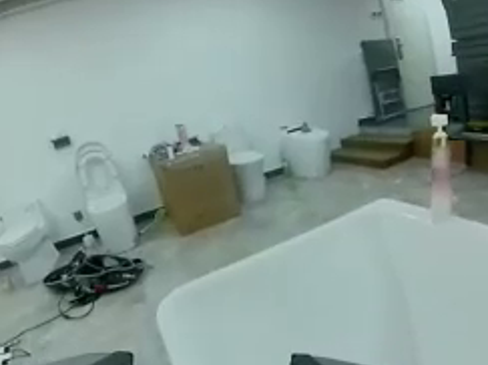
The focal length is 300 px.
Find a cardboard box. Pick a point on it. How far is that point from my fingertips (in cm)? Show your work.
Where the fingertips would meet: at (189, 350), depth: about 10.7 cm
Cardboard box: at (195, 183), depth: about 242.4 cm
Ahead = object depth - fingertip depth = 242.4 - 10.7 = 231.7 cm
Right of the fingertips: about -9.1 cm
Down from the fingertips: about -25.2 cm
Distance = sqrt(ahead^2 + right^2 + down^2) = sqrt(231.7^2 + (-9.1)^2 + (-25.2)^2) = 233.2 cm
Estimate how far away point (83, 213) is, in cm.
283.7
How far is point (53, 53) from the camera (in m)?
2.520
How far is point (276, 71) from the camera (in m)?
3.222
